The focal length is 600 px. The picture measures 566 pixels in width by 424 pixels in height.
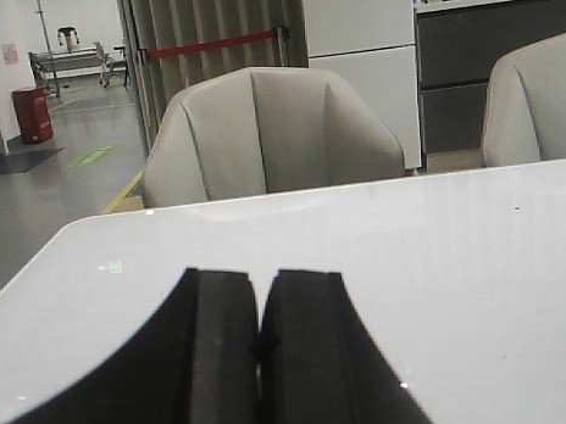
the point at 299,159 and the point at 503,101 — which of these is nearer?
the point at 503,101

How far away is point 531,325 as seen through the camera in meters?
0.497

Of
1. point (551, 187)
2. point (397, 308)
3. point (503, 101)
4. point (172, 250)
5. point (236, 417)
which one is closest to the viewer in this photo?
point (236, 417)

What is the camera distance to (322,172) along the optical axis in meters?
1.170

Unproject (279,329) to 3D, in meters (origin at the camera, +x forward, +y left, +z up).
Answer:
(0.098, 0.001, -0.019)

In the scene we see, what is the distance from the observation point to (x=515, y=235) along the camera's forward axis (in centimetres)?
66.9

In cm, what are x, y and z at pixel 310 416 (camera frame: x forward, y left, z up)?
(7.9, -0.3, -2.6)

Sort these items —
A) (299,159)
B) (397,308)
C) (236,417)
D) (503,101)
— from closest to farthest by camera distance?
(236,417) → (397,308) → (503,101) → (299,159)

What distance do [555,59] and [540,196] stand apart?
43.3 centimetres

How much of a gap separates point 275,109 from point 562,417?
0.883 m

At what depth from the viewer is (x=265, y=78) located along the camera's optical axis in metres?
1.199

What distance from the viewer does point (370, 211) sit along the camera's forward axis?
796 millimetres

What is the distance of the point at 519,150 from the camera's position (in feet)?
3.375

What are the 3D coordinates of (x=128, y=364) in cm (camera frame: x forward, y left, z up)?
(8.5, 2.2, -2.1)

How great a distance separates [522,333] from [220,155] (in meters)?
0.773

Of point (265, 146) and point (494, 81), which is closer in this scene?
point (494, 81)

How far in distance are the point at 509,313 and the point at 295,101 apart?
0.743 meters

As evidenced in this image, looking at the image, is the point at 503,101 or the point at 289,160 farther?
the point at 289,160

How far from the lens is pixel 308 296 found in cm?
10.8

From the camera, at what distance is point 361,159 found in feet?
3.667

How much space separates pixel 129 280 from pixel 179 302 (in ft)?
1.956

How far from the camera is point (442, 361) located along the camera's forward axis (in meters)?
0.465

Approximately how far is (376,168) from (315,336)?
1026mm
